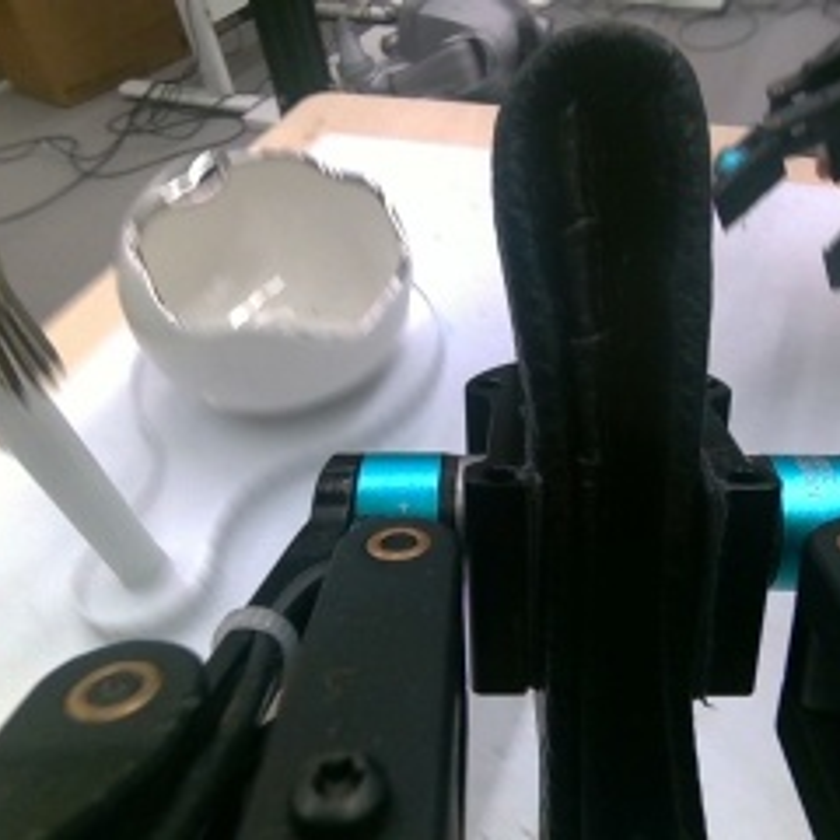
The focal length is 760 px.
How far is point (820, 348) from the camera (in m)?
0.418
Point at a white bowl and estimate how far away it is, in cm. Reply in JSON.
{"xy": [264, 260], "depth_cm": 40.9}
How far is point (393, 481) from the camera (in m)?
0.092
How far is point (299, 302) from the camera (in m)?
0.407
